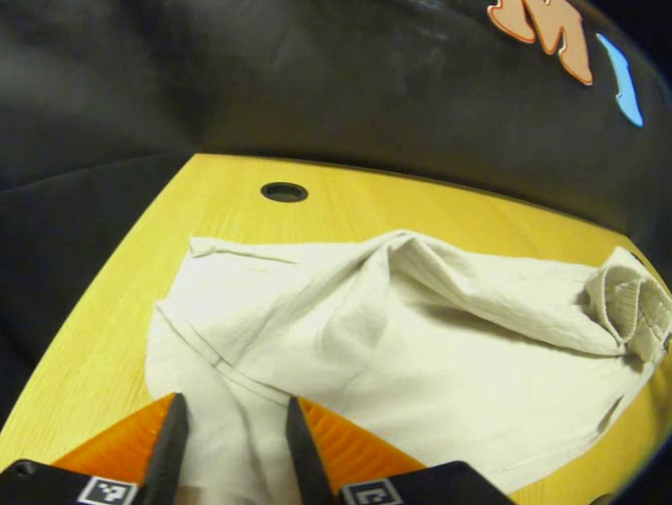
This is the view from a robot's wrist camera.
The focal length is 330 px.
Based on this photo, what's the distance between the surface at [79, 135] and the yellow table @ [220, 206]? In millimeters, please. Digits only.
234
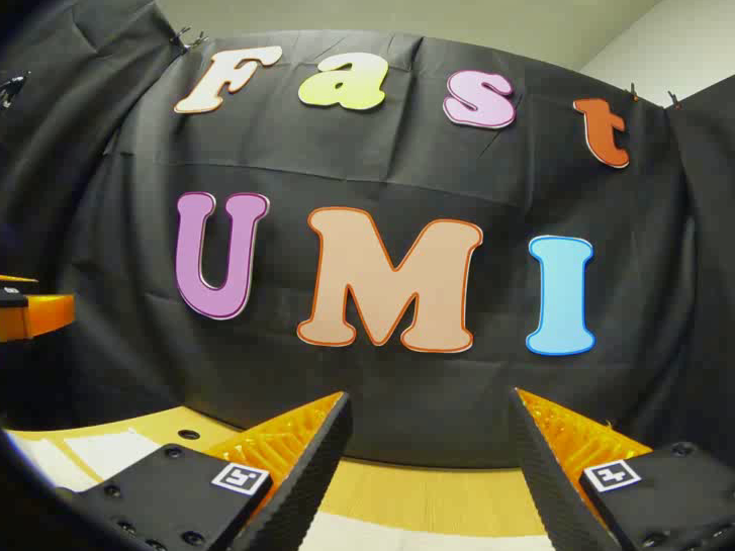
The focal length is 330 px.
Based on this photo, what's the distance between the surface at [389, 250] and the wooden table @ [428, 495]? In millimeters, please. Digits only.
585
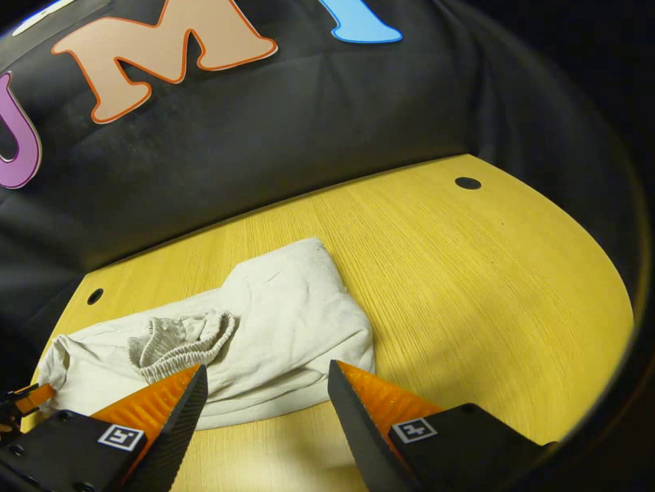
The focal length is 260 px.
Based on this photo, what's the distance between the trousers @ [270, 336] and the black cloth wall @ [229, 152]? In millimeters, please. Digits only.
379
